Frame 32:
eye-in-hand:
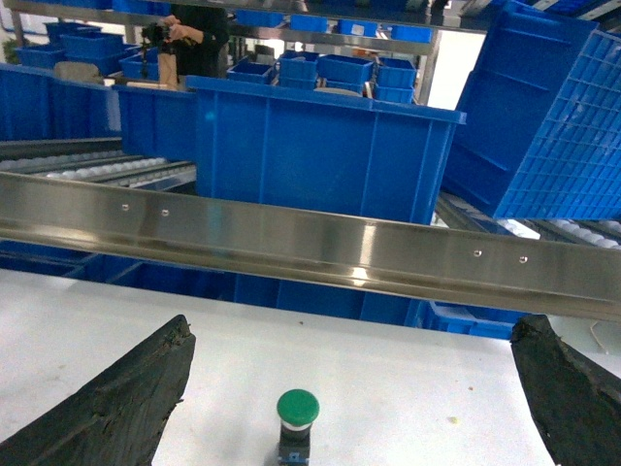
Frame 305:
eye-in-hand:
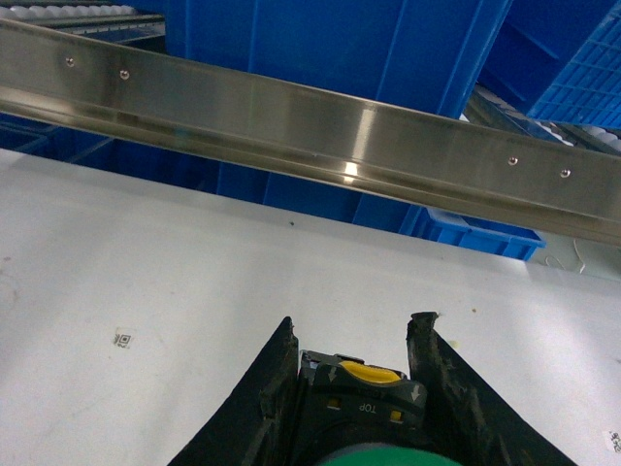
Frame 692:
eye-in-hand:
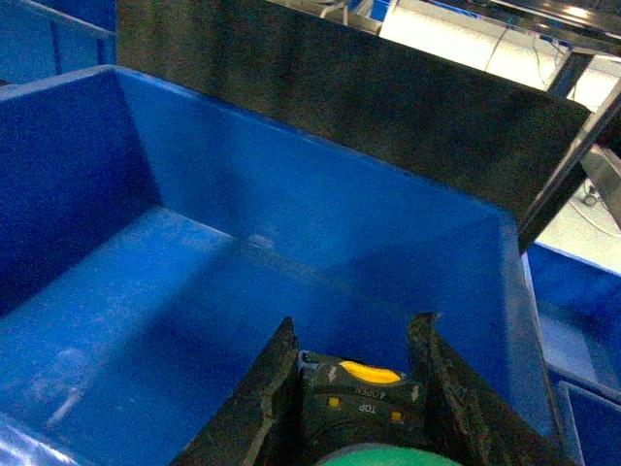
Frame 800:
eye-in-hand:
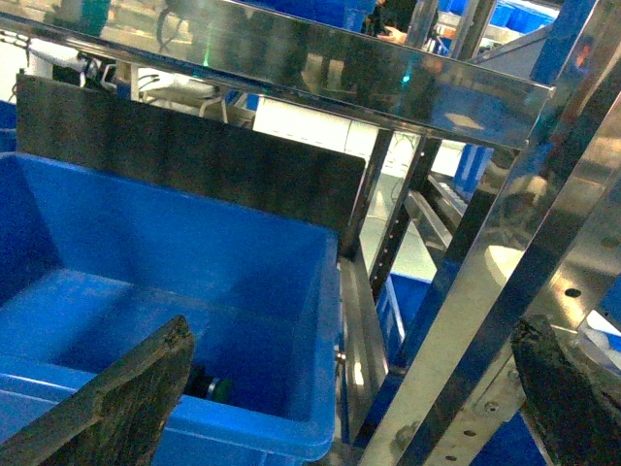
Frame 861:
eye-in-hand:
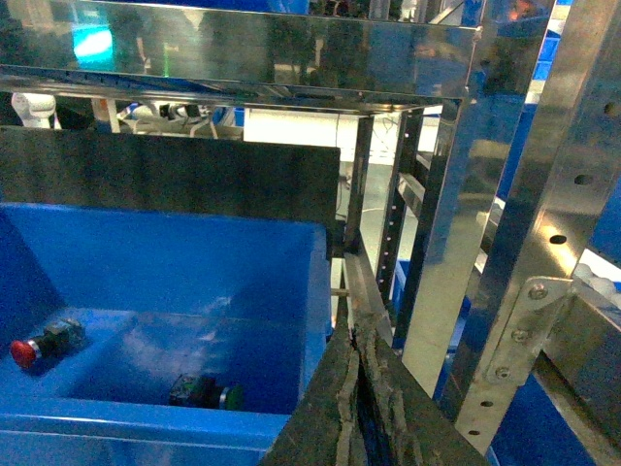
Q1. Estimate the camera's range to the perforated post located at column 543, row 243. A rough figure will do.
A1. Maybe 31 centimetres.

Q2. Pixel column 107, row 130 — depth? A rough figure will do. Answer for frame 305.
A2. It's 44 centimetres away.

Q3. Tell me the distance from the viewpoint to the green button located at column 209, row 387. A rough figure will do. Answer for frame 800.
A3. The depth is 43 centimetres.

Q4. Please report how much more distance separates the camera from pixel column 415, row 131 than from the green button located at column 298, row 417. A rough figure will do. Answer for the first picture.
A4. I'd say 13 centimetres.

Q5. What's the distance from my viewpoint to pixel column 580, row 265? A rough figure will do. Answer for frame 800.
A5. Close to 30 centimetres.

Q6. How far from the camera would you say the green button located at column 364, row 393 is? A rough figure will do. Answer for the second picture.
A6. Somewhere near 8 centimetres.

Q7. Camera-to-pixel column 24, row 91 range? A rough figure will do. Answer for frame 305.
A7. I'd say 42 centimetres.

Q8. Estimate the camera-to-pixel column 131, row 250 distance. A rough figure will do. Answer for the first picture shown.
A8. Maybe 54 centimetres.

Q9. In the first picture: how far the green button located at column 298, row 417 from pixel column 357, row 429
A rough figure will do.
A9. Straight line: 12 centimetres.

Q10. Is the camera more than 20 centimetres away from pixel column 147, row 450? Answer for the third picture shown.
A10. yes

